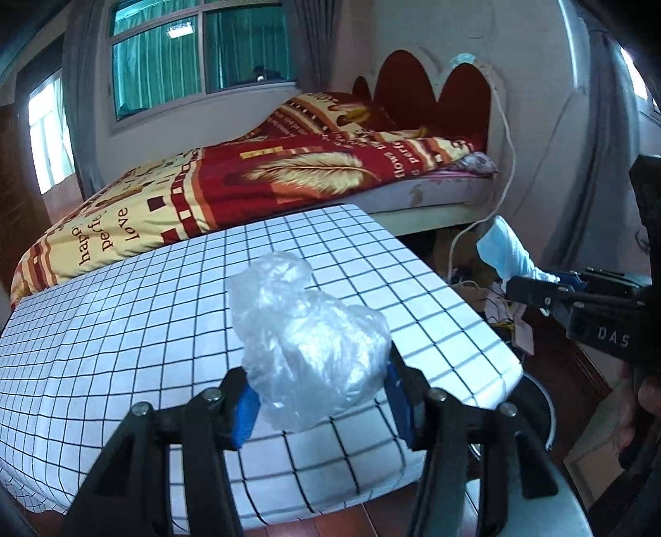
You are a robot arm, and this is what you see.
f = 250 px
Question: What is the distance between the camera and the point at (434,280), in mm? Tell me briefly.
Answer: Roughly 347mm.

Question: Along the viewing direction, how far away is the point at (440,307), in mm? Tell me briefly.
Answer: 304mm from the camera.

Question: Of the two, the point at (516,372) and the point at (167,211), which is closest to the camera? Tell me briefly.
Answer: The point at (516,372).

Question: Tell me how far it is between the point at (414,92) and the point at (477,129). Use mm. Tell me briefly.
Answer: I'd say 495mm.

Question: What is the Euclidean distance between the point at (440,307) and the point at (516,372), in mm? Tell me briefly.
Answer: roughly 135mm

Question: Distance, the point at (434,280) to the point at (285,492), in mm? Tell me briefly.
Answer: About 328mm, straight-line.

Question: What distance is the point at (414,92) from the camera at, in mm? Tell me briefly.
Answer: It's roughly 1021mm from the lens.

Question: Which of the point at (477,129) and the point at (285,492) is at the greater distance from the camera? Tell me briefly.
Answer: Probably the point at (477,129).

